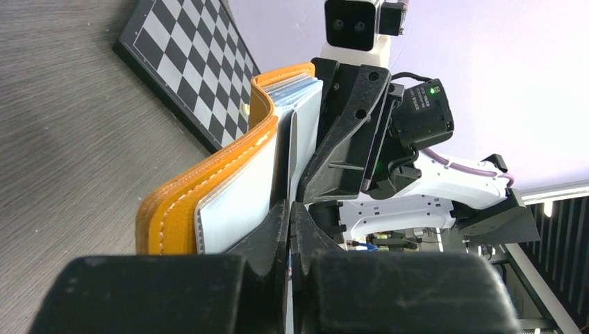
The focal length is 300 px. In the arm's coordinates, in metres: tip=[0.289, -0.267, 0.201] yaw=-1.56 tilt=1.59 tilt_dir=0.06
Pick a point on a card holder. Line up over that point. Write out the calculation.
Card holder: at (193, 197)
Spot straight below the gripper: (28, 266)
Gap right in the image ≈ -0.066 m, after correcting for the viewing angle (in raw pixels, the point is right of the landing spot)
Gap up in the image ≈ -0.043 m, after correcting for the viewing angle (in raw pixels, the point is above the landing spot)
Image right, in the arm's axes = (cos(yaw), sin(yaw)) = (cos(-1.56), sin(-1.56)) = (0.011, -1.000)
Image up, in the arm's axes = (-sin(yaw), cos(yaw)) = (1.000, 0.011)
Move = gap right × image right + gap up × image up = -0.066 × (0.011, -1.000) + (-0.043) × (1.000, 0.011) = (-0.044, 0.066) m
Target = tip + move = (0.289, -0.267) + (-0.044, 0.066) = (0.245, -0.201) m
Length of the move = √((-0.044)² + 0.066²) = 0.079 m
Lined up to begin with (within 0.02 m)? 0.079 ≥ 0.02, so no
